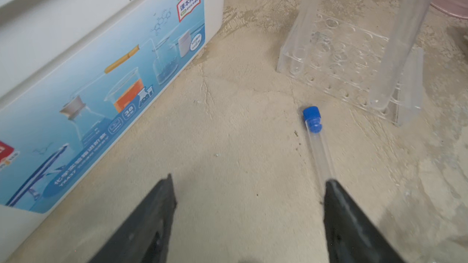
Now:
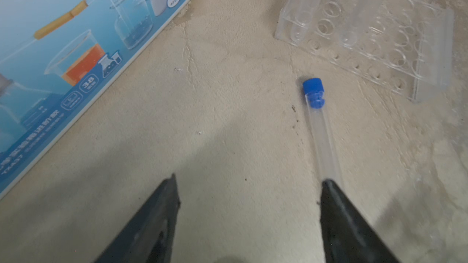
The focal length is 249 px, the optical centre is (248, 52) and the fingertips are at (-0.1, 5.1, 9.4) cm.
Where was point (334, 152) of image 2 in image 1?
[332, 170]
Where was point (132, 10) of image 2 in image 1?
[166, 53]
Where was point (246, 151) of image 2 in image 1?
[257, 170]
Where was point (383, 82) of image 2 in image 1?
[370, 108]
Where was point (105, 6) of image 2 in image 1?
[149, 49]
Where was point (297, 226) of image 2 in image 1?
[303, 236]
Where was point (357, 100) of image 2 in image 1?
[350, 125]
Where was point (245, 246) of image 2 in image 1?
[259, 253]
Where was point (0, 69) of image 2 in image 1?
[80, 95]
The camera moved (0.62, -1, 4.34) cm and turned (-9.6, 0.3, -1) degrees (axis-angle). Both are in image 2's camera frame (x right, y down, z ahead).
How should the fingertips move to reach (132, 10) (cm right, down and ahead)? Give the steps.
Same point in image 1: (166, 53)
Lens distortion: small
With the camera's turn undone = (166, 53) rotated by (9.6, -0.3, 1) degrees = (164, 9)
Disparity in x = 164 − 132 = 32 px
Pixels from centre = 164 − 248 = -84 px
Depth = (focal length × move right − pixels from centre × move ahead) / disparity = (249 × 0.62 − (-84) × 4.34) / 32 = (154.38 − (-364.56)) / 32 = 518.94 / 32 = 16.2 cm
Right of the camera ≈ -7.5 cm
Down from the camera ≈ -2.5 cm
Offset = (right, down, depth) − fingertips = (-7.5, -2.5, 16.2) − (-0.1, 5.1, 9.4) = (-7.4, -7.6, 6.8) cm
Between the fingers? no
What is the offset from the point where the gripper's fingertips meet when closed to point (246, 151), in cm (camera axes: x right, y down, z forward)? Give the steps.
Same point in image 1: (257, 170)
Lens distortion: small
With the camera's turn undone = (257, 170) rotated by (9.6, -0.3, 1) degrees = (254, 122)
Disparity in y = 122 − 151 = -29 px
Pixels from centre = 122 − 52 = 70 px
Depth = (focal length × move down − pixels from centre × move ahead) / disparity = (249 × (-1) − 70 × 4.34) / (-29) = (-249 − 303.8) / (-29) = -552.8 / (-29) = 19.1 cm
Right of the camera ≈ -0.2 cm
Down from the camera ≈ 7.1 cm
Offset = (right, down, depth) − fingertips = (-0.2, 7.1, 19.1) − (-0.1, 5.1, 9.4) = (-0.1, 2.0, 9.7) cm
Between the fingers? no
